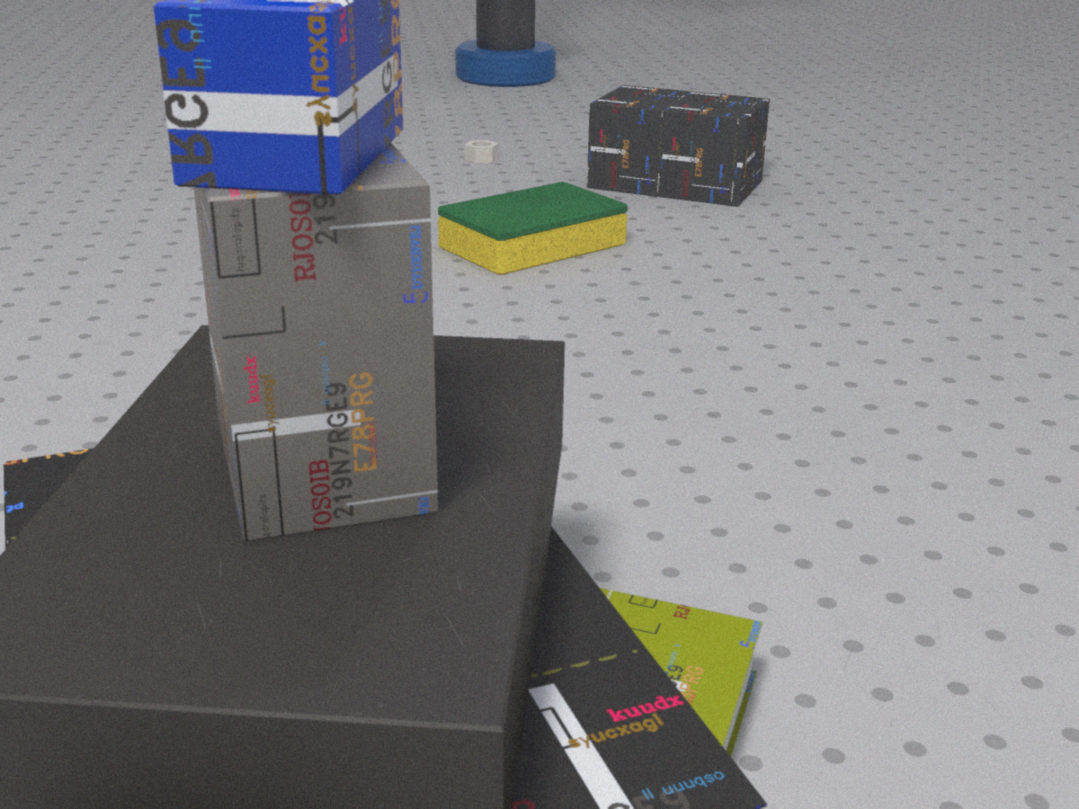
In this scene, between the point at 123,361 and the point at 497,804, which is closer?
the point at 497,804

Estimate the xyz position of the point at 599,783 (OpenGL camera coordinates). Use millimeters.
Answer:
(15, -93, -302)

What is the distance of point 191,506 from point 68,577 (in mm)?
41

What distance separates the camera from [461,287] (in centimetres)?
77.7

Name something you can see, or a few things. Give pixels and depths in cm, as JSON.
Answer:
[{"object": "box", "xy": [279, 91], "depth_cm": 27.2}, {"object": "nut", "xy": [481, 151], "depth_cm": 104.6}]

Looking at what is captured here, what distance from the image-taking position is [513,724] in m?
0.28

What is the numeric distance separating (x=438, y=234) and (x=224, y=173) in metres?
0.56

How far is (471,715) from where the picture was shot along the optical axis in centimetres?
25.9

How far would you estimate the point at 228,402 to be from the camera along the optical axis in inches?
11.86

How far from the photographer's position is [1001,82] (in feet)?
4.62

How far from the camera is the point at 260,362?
298 mm

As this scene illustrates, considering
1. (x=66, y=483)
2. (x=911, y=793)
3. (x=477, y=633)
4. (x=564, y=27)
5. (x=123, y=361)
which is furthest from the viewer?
(x=564, y=27)

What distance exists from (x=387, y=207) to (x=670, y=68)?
1.23 meters

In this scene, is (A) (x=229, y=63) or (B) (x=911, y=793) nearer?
(A) (x=229, y=63)

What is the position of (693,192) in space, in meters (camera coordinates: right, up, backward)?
(0.119, 0.164, -0.953)

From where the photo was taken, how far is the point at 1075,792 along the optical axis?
0.38 meters

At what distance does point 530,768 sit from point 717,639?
12.4cm

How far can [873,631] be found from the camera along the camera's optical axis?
17.90 inches
